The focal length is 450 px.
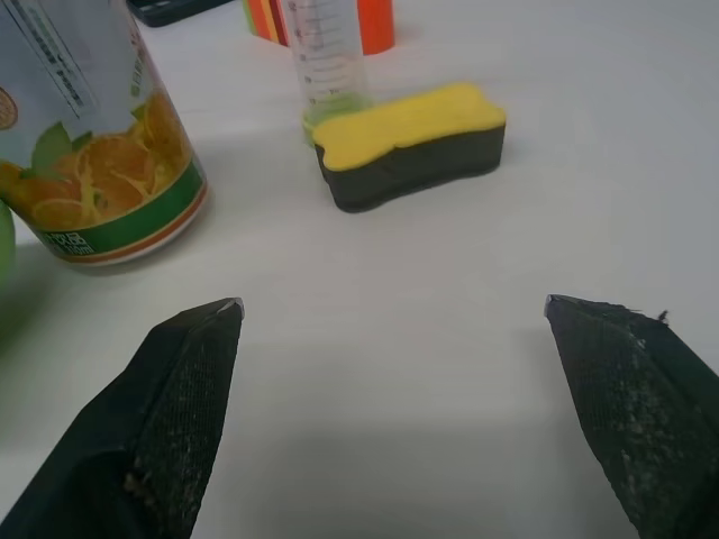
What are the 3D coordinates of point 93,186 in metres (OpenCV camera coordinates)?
(-0.085, -0.029, 0.142)

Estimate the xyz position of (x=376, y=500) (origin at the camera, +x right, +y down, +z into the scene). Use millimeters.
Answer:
(4, 47, 92)

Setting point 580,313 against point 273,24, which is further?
point 273,24

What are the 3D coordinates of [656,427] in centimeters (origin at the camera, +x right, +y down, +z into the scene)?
(4.4, 2.2, 6.4)

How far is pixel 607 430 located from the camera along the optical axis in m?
0.076

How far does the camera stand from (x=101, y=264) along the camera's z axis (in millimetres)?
158

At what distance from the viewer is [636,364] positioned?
69 mm

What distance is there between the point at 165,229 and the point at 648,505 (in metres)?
0.158

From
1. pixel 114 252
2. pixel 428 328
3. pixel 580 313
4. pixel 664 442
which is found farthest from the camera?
pixel 114 252

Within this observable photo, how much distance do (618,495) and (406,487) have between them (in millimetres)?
40

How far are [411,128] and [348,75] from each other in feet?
0.163

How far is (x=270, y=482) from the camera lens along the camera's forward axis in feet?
0.276

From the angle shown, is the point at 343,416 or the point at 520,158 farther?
the point at 520,158

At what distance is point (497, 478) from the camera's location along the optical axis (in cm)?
9.2

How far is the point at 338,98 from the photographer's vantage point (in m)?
0.194

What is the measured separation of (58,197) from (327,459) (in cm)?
11.8

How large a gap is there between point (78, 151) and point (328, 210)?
0.083 m

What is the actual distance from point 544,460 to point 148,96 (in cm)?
15.7

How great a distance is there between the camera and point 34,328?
0.470 feet

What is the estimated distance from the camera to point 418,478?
0.312 feet

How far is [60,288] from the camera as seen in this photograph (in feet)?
0.506

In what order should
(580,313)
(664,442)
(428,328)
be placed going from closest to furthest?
(664,442) < (580,313) < (428,328)

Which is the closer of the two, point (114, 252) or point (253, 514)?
point (253, 514)
